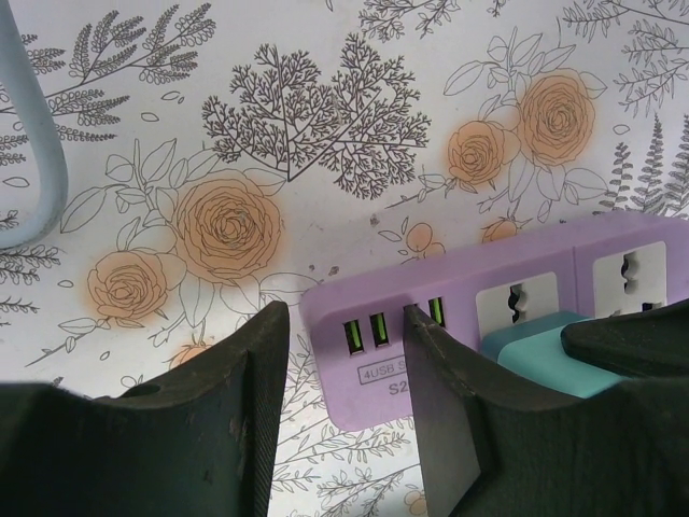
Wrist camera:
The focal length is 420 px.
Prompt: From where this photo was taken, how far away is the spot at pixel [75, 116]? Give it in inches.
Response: Depth: 5.5 inches.

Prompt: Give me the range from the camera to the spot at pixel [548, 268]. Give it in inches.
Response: It's roughly 6.2 inches from the lens.

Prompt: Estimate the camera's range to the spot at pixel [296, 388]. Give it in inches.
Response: I'd say 7.1 inches.

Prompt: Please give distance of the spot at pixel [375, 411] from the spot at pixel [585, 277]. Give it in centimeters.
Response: My estimate is 9.6 centimeters.

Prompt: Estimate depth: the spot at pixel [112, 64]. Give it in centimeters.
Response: Its depth is about 13.8 centimeters.

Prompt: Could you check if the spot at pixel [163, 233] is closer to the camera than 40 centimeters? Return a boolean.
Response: True

